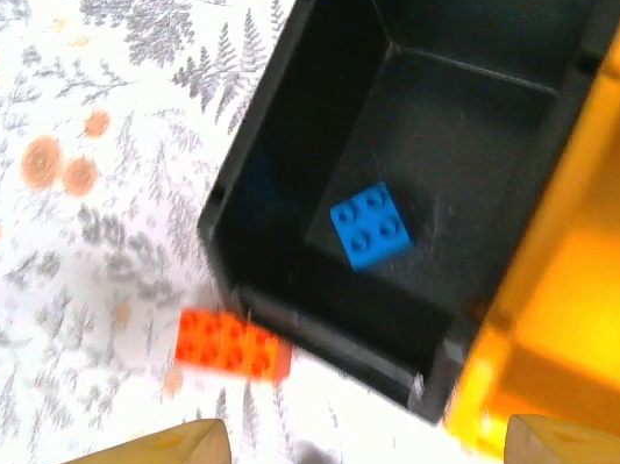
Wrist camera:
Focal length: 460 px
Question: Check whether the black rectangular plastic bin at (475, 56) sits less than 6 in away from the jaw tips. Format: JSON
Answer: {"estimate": false}

